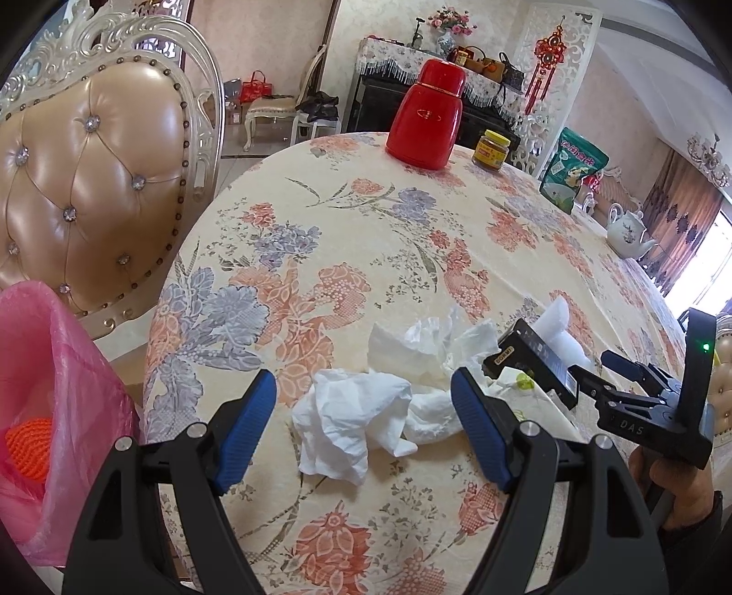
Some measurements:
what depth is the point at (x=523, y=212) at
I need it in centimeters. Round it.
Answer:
52 cm
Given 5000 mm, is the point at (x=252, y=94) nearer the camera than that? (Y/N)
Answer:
Y
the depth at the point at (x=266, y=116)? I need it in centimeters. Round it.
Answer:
201 cm
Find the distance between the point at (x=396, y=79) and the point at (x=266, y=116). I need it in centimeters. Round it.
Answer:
117 cm
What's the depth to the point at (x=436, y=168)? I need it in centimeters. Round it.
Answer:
53 cm
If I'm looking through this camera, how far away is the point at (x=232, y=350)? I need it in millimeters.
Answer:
182 mm
